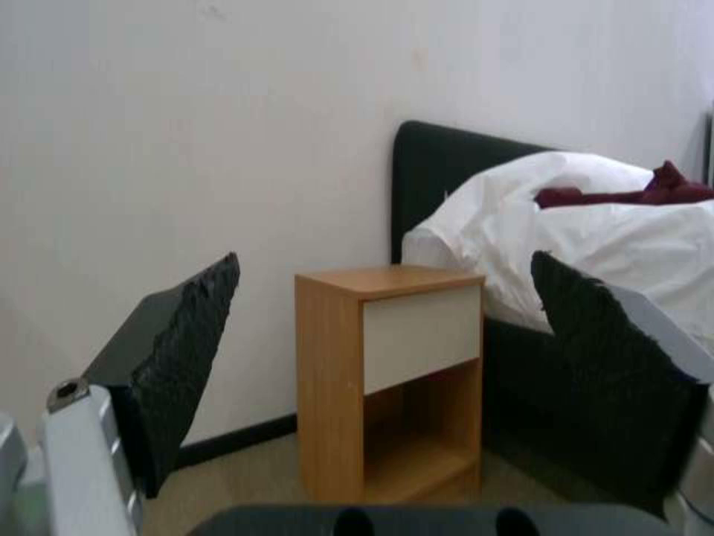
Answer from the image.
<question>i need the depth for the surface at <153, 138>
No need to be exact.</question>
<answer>98cm</answer>
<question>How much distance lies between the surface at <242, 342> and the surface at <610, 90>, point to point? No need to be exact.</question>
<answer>244cm</answer>
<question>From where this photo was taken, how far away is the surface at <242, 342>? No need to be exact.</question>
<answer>115cm</answer>
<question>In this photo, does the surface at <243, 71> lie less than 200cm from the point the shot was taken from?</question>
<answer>Yes</answer>
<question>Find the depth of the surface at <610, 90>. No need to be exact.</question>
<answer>224cm</answer>
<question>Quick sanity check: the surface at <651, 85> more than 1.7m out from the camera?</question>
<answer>Yes</answer>
